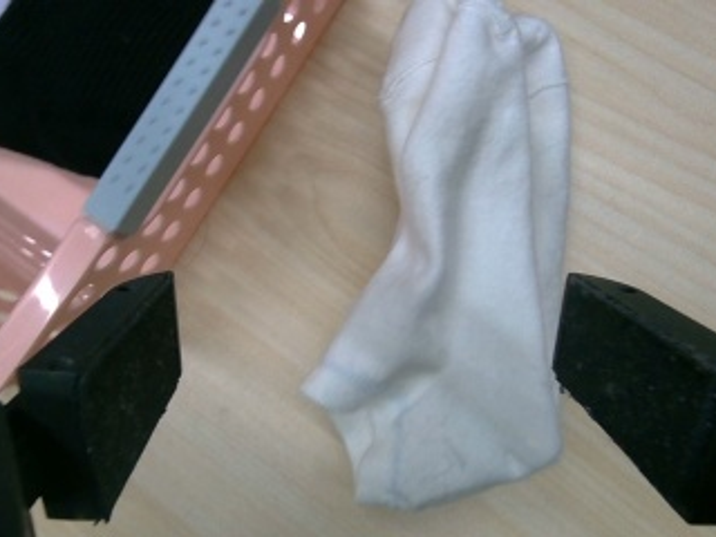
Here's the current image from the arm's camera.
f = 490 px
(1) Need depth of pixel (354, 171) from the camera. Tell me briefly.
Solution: Roughly 200 mm.
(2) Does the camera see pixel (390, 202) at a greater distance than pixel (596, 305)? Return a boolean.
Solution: True
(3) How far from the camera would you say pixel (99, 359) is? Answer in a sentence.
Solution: I'd estimate 65 mm.
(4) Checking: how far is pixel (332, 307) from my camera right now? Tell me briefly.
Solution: Close to 197 mm.
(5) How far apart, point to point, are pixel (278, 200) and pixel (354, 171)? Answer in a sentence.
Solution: That's roughly 34 mm.
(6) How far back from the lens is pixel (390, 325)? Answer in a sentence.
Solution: It's 183 mm away.
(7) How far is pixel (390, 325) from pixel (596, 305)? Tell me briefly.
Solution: About 100 mm apart.
